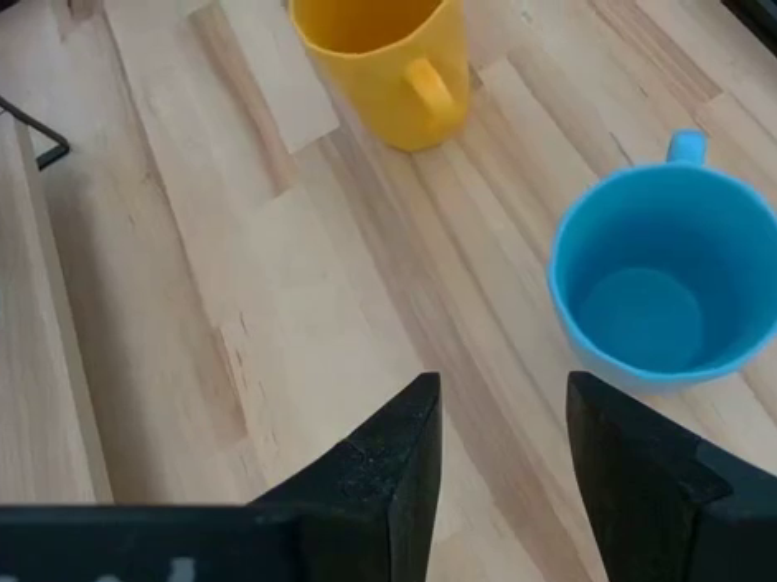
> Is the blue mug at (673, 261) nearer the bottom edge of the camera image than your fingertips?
No.
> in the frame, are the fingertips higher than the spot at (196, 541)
Yes.
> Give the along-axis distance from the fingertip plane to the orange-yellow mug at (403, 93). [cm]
Approx. 21 centimetres.
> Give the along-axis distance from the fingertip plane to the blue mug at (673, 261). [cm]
Approx. 17 centimetres.
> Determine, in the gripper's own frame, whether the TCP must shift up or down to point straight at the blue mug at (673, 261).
Down.
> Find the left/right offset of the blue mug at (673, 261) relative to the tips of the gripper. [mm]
Right: 98 millimetres.
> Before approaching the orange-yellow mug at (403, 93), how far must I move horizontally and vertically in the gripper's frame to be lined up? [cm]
Left: 4 centimetres; up: 6 centimetres.
